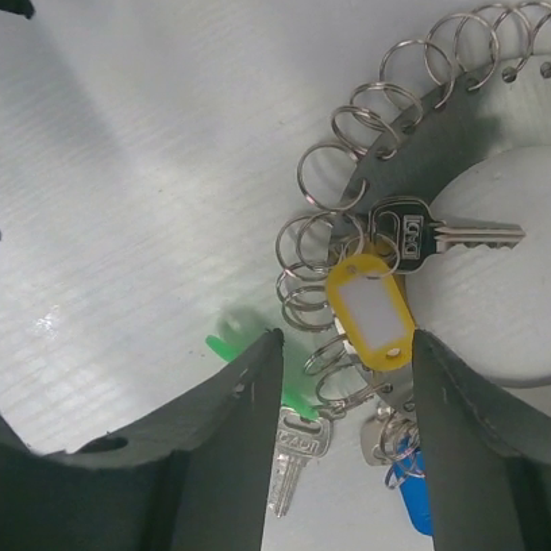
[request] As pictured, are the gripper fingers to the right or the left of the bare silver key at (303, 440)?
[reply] right
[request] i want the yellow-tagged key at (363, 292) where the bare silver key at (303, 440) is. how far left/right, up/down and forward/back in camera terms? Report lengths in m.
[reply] left by 0.023 m, down by 0.059 m, forward by 0.036 m
